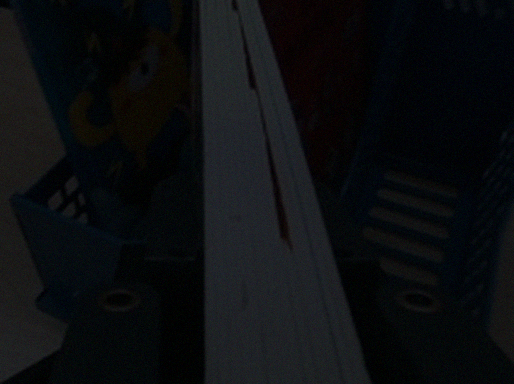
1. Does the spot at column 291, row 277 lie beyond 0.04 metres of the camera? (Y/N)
Y
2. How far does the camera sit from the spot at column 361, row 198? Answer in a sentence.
It's roughly 0.427 metres from the lens.
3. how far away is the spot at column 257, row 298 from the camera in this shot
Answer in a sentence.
It's 0.069 metres away.
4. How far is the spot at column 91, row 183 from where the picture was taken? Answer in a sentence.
The spot at column 91, row 183 sits about 0.307 metres away.
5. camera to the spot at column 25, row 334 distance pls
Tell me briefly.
Somewhere near 0.328 metres.
